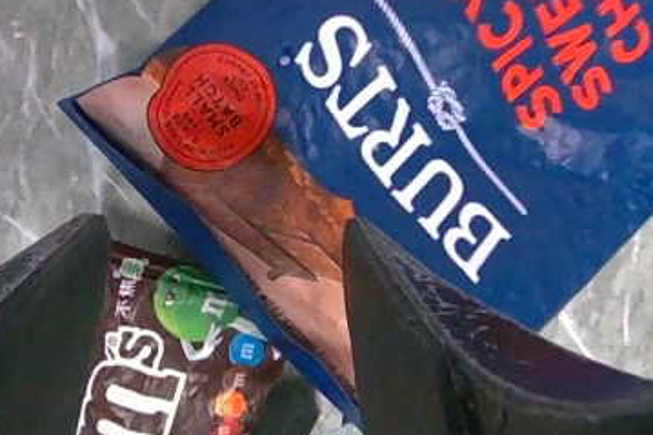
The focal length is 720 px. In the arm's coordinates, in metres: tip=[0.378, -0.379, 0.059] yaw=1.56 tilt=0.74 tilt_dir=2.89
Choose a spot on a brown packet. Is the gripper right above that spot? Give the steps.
Brown packet: pixel (182, 379)
Going straight down, the gripper lands at: (241, 214)
Error right in the image ≈ -0.014 m
Error up in the image ≈ -0.042 m
Image right, in the arm's axes = (cos(yaw), sin(yaw)) = (cos(1.56), sin(1.56)) = (0.011, 1.000)
Image up, in the arm's axes = (-sin(yaw), cos(yaw)) = (-1.000, 0.011)
Move = error right × image right + error up × image up = -0.014 × (0.011, 1.000) + (-0.042) × (-1.000, 0.011) = (0.042, -0.014) m
New position = tip + move = (0.378, -0.379) + (0.042, -0.014) = (0.420, -0.393) m
Distance to move = √(0.042² + (-0.014)²) = 0.044 m
Lined up (within 0.02 m)? 0.044 ≥ 0.02, so no
